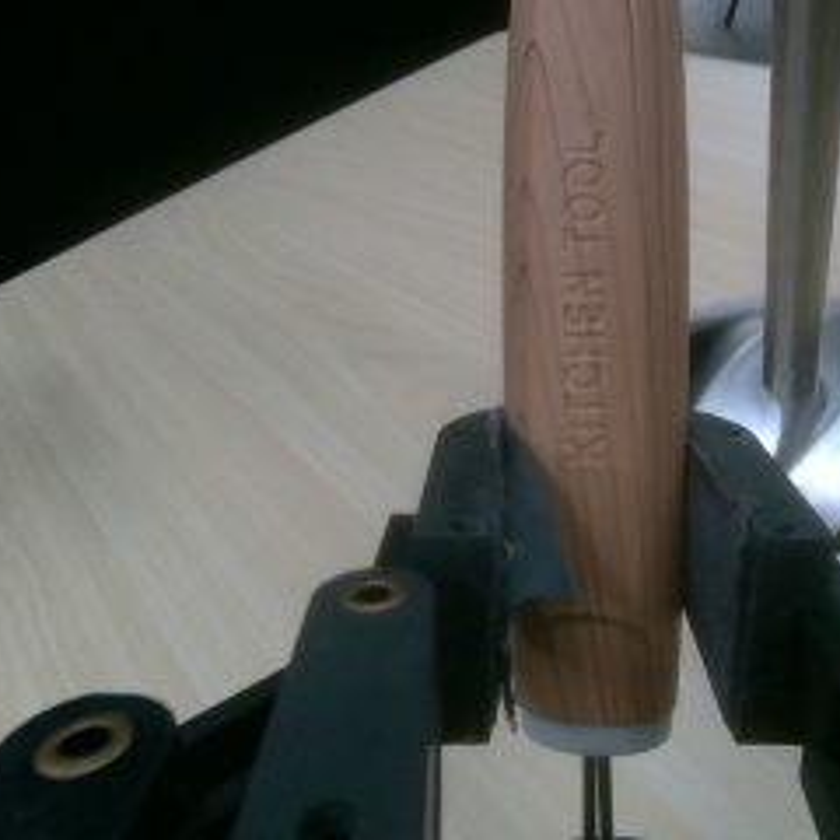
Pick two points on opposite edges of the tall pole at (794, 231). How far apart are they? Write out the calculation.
True size ≈ 1.7 cm
Opposite edges: (767, 230), (830, 233)
Apparent size = √((830 − 767)² + (233 − 230)²) = 63 px
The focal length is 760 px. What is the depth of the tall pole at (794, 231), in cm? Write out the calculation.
Distance from the camera = focal length × true size ÷ apparent size = 760 × 1.7 ÷ 63 = 20.5 cm
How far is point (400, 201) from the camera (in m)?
0.445
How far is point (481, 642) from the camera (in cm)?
7.6
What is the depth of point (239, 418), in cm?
33.9
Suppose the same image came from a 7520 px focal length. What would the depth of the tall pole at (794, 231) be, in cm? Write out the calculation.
Distance from the camera = focal length × true size ÷ apparent size = 7520 × 1.7 ÷ 63 = 202.9 cm
